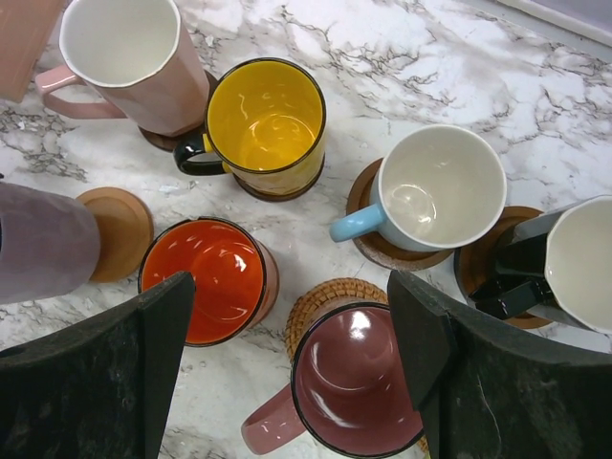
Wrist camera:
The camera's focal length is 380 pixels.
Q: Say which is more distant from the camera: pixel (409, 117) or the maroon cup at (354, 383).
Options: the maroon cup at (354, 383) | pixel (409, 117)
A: pixel (409, 117)
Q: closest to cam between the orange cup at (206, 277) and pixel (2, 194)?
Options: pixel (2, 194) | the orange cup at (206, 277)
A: pixel (2, 194)
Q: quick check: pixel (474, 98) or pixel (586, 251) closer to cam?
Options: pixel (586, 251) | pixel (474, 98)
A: pixel (586, 251)
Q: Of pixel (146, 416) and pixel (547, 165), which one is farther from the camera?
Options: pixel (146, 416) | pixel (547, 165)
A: pixel (547, 165)
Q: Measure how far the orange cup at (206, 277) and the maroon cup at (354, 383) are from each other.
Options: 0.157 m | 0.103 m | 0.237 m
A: 0.157 m
